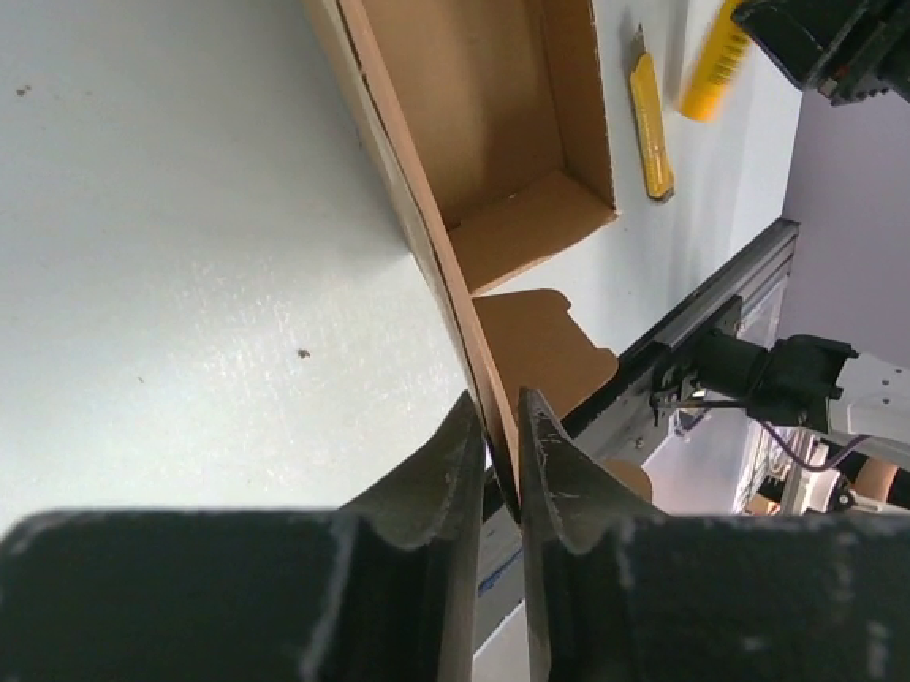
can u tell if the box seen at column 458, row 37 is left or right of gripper Left
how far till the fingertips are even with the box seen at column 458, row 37 186 mm
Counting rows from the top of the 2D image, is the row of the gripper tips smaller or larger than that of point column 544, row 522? Smaller
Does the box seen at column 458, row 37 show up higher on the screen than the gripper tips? Yes
